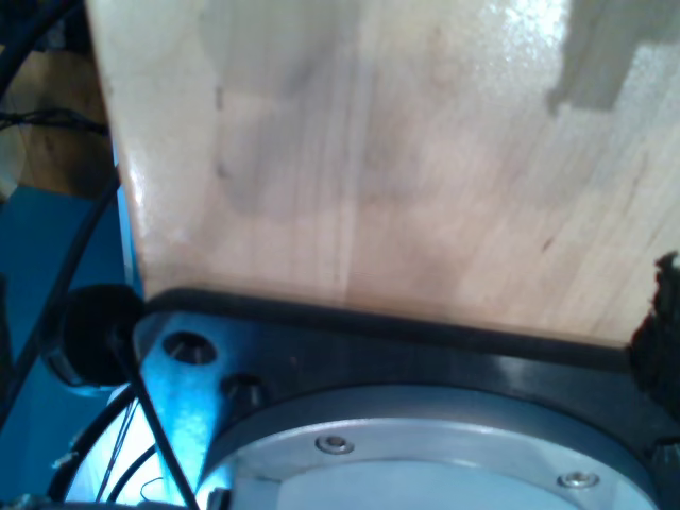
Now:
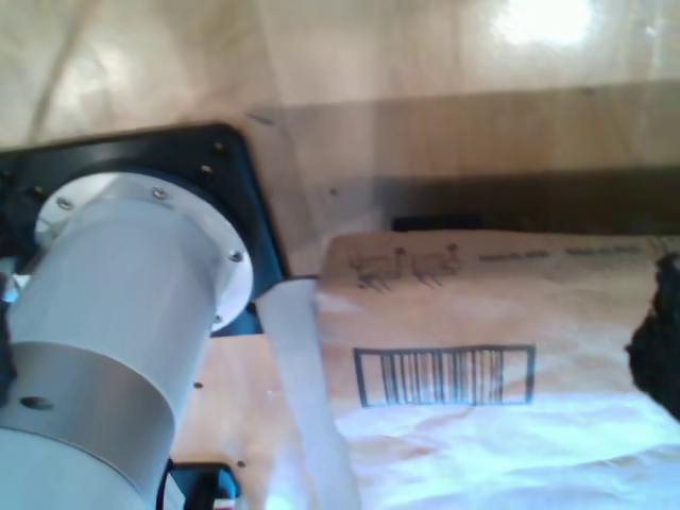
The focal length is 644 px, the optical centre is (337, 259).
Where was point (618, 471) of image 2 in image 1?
out of view
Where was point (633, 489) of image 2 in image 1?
out of view
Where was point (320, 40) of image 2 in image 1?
out of view
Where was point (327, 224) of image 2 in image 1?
out of view
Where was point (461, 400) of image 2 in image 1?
out of view
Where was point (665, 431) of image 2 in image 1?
out of view
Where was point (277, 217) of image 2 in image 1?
out of view
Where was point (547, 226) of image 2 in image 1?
out of view
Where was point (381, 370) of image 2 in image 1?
out of view
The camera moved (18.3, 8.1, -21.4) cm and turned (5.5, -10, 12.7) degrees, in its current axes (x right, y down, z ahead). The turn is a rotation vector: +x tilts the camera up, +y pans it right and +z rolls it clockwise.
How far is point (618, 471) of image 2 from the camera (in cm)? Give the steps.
Same point in image 1: out of view, so can't triangulate
Depth by eye ≈ 34.0 cm
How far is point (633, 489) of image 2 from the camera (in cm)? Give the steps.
Same point in image 1: out of view, so can't triangulate
Depth by eye ≈ 35.3 cm
